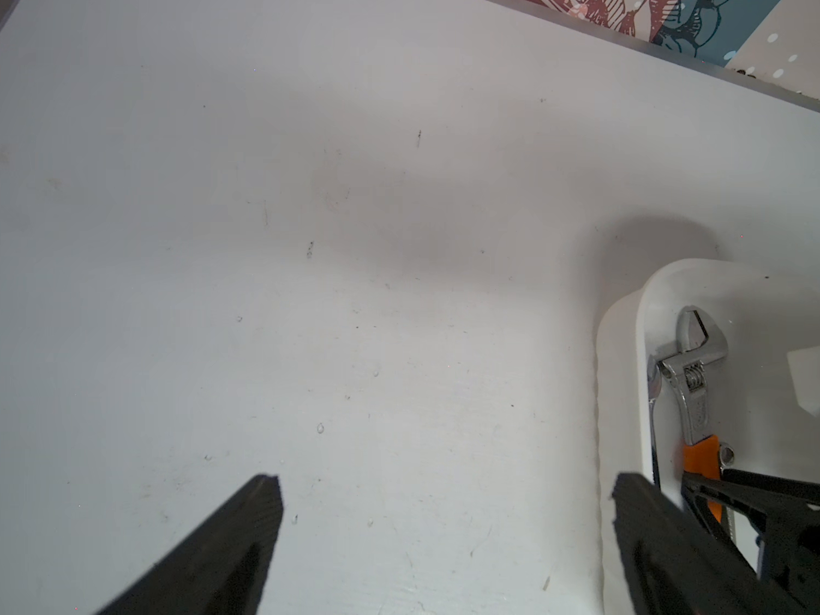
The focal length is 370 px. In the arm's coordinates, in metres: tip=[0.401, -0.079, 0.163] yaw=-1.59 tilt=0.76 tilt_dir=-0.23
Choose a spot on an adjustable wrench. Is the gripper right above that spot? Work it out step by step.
Adjustable wrench: at (694, 390)
Where the gripper would land: (405, 429)
Gap right in the image: about 0.215 m
Gap up in the image: about 0.022 m
Image right, in the arm's axes = (cos(yaw), sin(yaw)) = (cos(-1.59), sin(-1.59)) = (-0.019, -1.000)
Image up, in the arm's axes = (-sin(yaw), cos(yaw)) = (1.000, -0.019)
Move = gap right * image right + gap up * image up = 0.215 * (-0.019, -1.000) + 0.022 * (1.000, -0.019) = (0.018, -0.215) m
New position = tip + move = (0.401, -0.079) + (0.018, -0.215) = (0.419, -0.294) m
Distance to move = sqrt(0.018^2 + (-0.215)^2) = 0.216 m
Lined up (within 0.02 m)? 0.216 >= 0.02, so no
